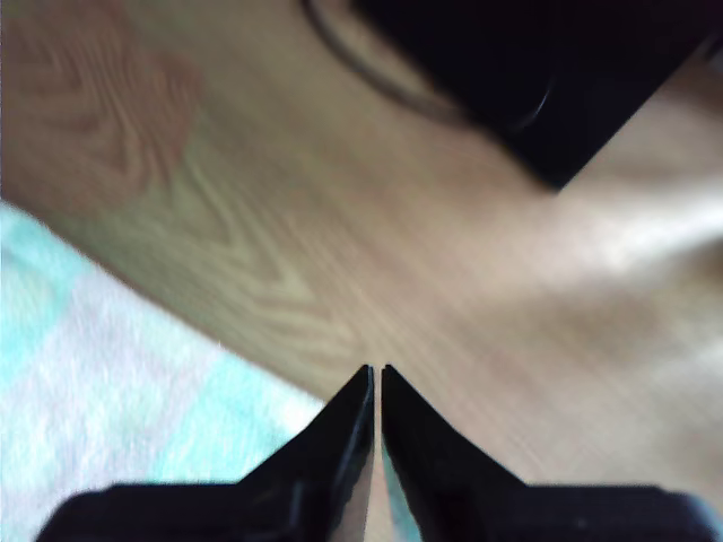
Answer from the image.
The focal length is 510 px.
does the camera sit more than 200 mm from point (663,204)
Yes.
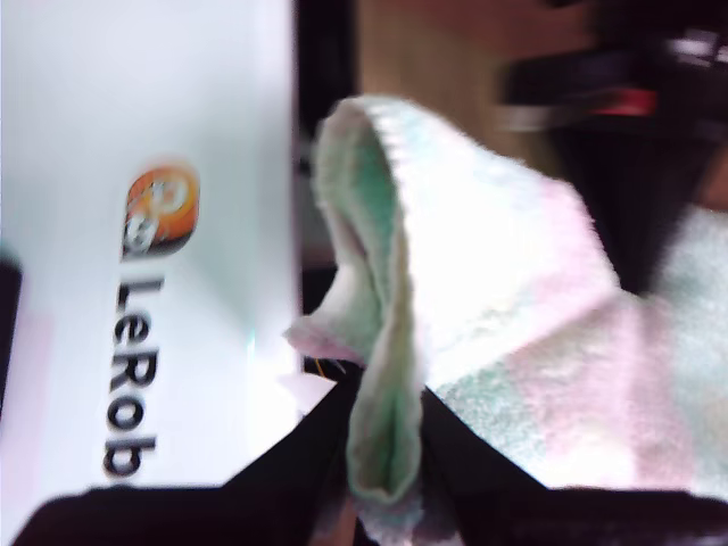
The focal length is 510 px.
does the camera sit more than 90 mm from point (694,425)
Yes.
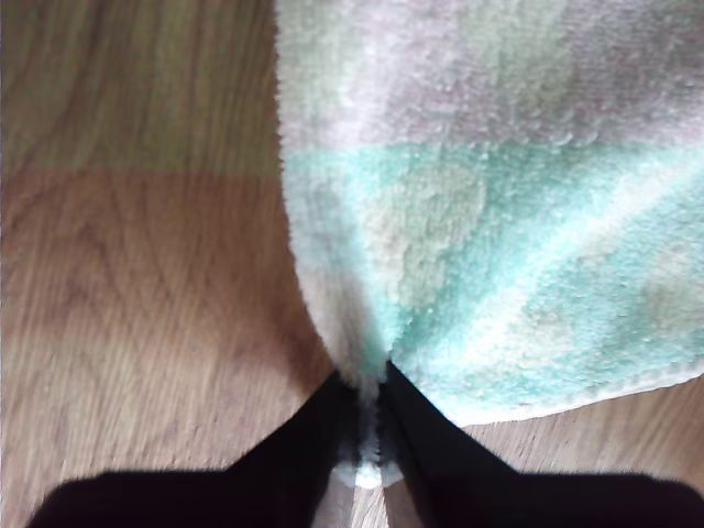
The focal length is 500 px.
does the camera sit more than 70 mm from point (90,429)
Yes.
